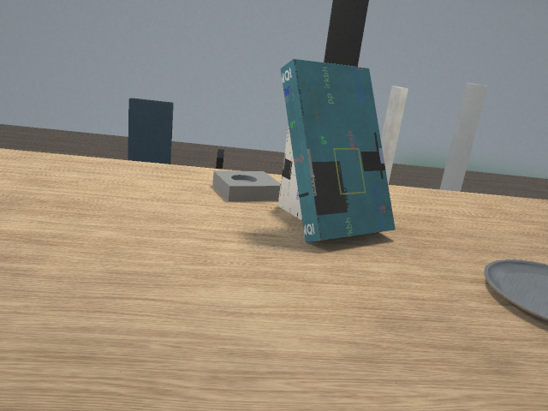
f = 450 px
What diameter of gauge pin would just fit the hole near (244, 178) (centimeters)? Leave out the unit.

4.2

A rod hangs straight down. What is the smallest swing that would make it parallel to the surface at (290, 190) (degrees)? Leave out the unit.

0

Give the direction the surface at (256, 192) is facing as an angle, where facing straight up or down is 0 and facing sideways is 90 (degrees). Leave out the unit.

90

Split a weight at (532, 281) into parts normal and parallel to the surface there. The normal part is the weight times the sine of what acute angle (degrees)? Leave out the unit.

90

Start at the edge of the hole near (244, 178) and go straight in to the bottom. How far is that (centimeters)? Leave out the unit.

0.8

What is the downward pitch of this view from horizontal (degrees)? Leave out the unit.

18

